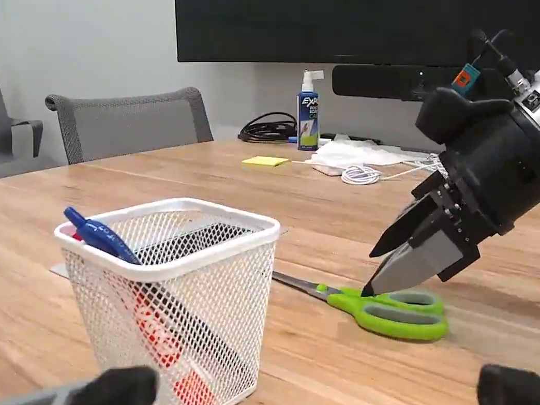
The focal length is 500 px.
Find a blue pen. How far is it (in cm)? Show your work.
Location: (93, 231)
Edge pixels: (69, 220), (134, 254)
Apparent size = sqrt((134 - 69)**2 + (254 - 220)**2) = 73 px
True size ~ 3.5 cm
Distance from the camera = focal length * true size / apparent size = 500 * 3.5 / 73 = 24.0 cm
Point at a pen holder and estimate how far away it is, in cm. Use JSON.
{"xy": [180, 313], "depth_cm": 23.9}
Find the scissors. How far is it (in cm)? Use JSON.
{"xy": [405, 313], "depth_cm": 39.2}
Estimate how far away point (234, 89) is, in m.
1.563
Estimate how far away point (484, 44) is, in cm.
34.6
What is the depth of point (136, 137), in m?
1.202
